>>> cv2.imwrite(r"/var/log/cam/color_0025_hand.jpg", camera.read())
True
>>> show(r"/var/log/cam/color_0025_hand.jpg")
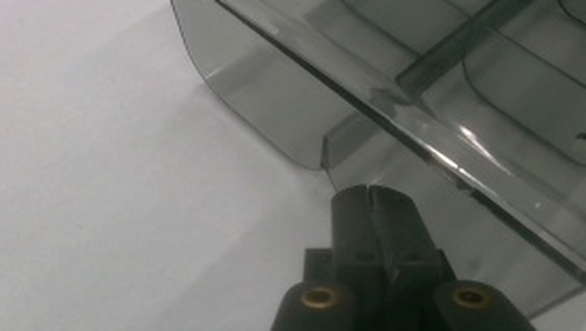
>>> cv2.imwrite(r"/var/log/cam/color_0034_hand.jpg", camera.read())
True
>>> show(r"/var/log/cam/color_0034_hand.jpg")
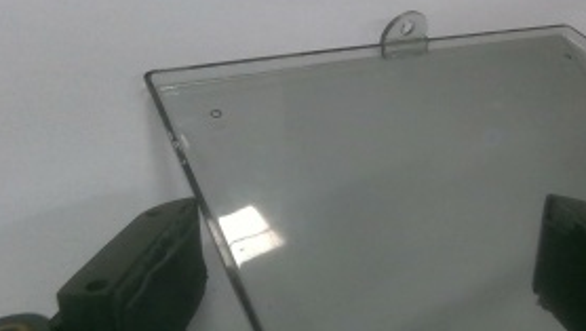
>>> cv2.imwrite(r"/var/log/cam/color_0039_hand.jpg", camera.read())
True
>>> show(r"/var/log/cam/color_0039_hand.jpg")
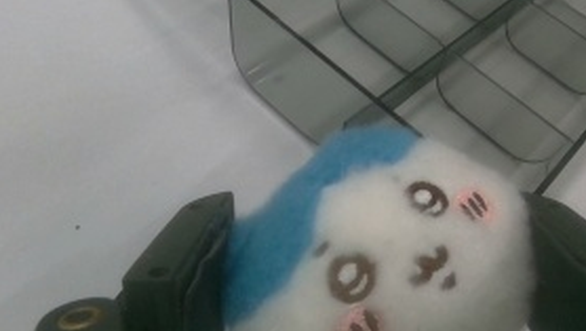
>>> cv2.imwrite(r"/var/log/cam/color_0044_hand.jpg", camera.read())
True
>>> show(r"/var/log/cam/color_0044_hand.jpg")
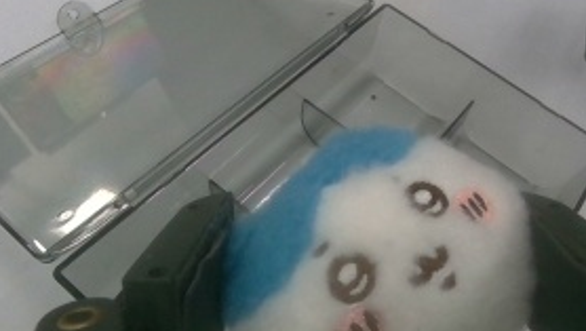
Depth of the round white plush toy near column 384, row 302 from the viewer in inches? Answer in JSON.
{"result_in": 2.6}
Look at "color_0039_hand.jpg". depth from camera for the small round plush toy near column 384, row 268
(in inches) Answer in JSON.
{"result_in": 2.7}
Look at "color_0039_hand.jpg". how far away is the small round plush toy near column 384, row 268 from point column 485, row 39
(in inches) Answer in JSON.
{"result_in": 7.8}
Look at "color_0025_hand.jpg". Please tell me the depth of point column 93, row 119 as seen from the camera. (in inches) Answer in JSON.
{"result_in": 5.9}
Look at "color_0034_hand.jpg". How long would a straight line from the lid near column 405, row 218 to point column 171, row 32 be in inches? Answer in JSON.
{"result_in": 3.6}
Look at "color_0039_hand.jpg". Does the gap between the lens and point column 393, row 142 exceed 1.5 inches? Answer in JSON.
{"result": true}
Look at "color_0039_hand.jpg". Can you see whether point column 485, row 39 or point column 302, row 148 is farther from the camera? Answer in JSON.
{"result": "point column 485, row 39"}
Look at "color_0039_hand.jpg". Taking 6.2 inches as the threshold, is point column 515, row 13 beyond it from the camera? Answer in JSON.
{"result": true}
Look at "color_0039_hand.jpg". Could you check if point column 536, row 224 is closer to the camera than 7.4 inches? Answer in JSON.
{"result": true}
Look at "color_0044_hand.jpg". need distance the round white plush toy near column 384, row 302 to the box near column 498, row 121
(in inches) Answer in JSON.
{"result_in": 7.1}
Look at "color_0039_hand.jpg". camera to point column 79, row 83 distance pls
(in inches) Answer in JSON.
{"result_in": 7.4}
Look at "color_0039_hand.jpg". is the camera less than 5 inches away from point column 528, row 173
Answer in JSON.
{"result": false}
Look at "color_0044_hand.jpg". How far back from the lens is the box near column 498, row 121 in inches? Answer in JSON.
{"result_in": 8.6}
